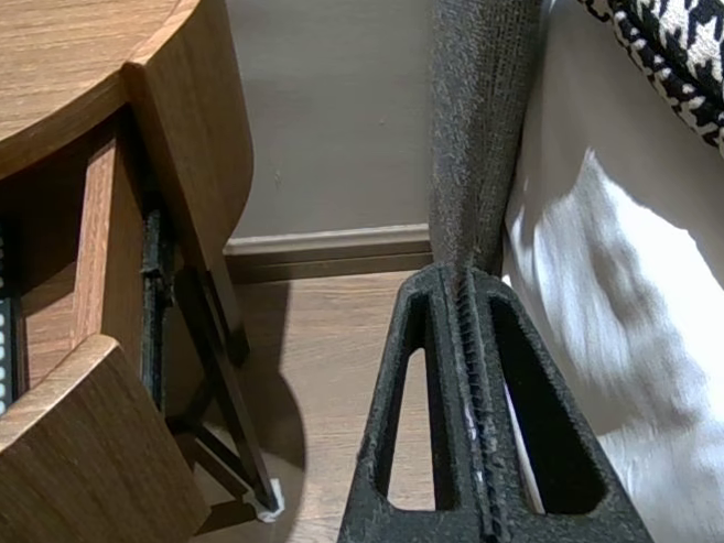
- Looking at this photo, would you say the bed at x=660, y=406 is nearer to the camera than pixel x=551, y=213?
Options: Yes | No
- Yes
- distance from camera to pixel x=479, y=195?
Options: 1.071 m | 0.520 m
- 0.520 m
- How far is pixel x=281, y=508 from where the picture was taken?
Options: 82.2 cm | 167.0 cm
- 82.2 cm
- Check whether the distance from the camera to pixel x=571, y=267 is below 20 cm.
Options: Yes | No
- No
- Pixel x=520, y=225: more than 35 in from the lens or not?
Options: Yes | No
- No
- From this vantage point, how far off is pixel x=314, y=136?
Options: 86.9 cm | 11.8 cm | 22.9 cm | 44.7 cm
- 86.9 cm
